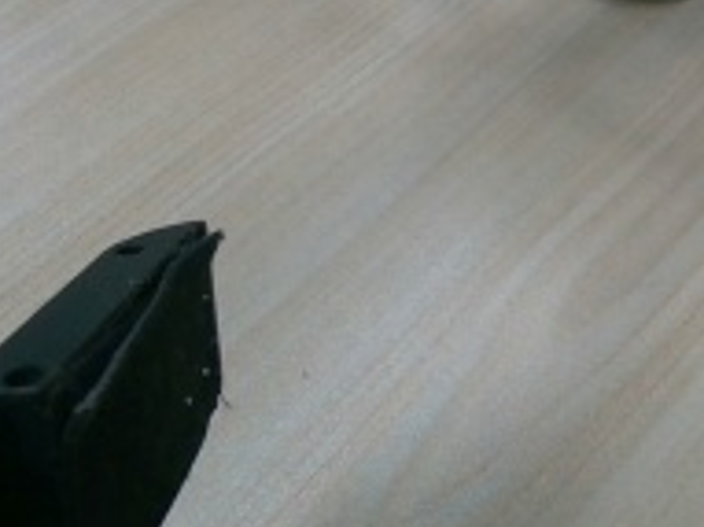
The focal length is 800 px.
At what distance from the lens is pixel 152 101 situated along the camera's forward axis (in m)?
0.187

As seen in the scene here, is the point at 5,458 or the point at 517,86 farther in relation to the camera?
the point at 517,86

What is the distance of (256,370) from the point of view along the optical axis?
0.151m

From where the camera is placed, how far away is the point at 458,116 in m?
0.177

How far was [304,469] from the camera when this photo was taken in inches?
5.52

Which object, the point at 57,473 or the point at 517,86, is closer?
the point at 57,473

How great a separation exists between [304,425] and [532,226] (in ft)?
0.195

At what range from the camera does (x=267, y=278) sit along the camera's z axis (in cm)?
16.1

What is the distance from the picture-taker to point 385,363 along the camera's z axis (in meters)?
0.149

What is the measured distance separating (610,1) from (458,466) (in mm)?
122

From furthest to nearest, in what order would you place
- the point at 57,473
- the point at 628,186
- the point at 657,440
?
the point at 628,186 > the point at 657,440 > the point at 57,473

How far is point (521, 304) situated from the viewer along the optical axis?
0.152 m

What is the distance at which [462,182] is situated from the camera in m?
0.167

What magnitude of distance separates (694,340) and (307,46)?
0.111 m

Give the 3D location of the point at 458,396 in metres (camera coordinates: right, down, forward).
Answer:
(0.019, 0.024, 0.144)

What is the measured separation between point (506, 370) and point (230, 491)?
0.170ft

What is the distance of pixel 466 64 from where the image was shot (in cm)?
18.4

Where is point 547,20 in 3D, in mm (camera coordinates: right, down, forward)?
(48, -60, 189)

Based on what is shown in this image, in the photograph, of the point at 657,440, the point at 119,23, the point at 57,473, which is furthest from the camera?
the point at 119,23

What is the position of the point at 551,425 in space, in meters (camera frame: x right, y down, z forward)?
(0.035, 0.028, 0.140)

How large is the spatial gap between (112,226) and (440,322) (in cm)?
7.1

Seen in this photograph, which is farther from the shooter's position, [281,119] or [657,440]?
[281,119]
